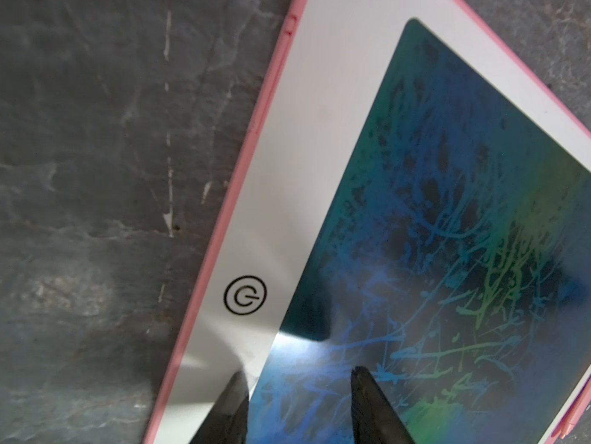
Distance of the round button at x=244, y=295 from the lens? Around 3.4 inches.
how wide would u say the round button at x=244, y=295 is Around 0.5 inches.
